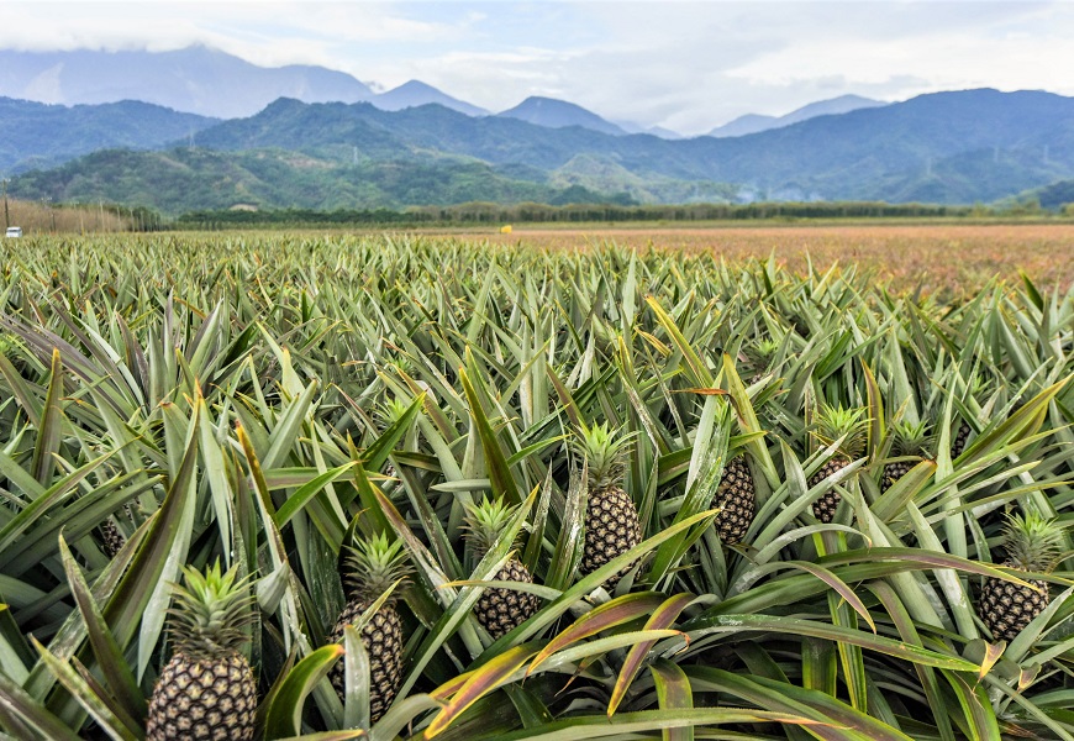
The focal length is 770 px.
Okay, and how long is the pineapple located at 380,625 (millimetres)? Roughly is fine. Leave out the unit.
253
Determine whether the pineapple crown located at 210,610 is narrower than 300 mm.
Yep.
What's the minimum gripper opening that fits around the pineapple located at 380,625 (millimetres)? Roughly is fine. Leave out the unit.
90
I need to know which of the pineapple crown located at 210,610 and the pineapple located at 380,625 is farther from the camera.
pineapple
